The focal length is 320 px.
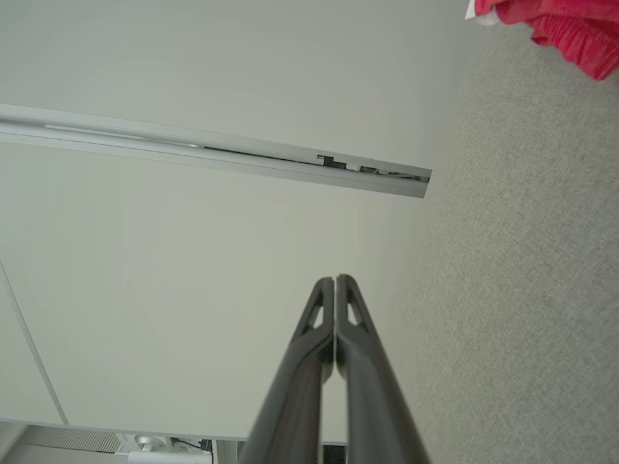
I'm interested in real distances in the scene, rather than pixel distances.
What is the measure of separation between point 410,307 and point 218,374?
73.9 centimetres

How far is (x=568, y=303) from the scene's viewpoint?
0.510 feet

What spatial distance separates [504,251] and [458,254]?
0.06 meters

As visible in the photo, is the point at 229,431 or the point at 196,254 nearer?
the point at 196,254

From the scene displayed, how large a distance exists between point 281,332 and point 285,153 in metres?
0.47

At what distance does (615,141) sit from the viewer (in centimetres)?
14.1

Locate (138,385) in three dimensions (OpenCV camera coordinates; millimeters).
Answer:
(-483, 433, 930)

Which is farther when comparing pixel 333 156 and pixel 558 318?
pixel 333 156

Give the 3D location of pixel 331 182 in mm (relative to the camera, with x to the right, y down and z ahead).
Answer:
(43, -101, 649)

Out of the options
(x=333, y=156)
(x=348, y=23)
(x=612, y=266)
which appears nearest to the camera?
(x=612, y=266)

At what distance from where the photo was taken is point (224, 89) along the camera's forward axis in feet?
1.89

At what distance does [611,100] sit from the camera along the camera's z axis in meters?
0.14

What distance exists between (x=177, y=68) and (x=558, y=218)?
601 mm

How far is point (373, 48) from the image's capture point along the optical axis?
54.2 cm

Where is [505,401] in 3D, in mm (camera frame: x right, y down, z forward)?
(121, 106, 190)

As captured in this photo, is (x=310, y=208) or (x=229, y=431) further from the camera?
(x=229, y=431)

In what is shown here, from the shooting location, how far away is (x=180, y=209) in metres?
0.68

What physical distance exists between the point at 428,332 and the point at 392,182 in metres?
0.39

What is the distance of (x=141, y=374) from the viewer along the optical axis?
36.07 inches

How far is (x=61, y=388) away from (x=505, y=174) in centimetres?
119.5

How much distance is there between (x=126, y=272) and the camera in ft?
2.43

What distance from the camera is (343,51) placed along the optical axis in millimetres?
545

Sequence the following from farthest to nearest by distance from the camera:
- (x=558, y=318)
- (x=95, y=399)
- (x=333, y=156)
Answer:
1. (x=95, y=399)
2. (x=333, y=156)
3. (x=558, y=318)
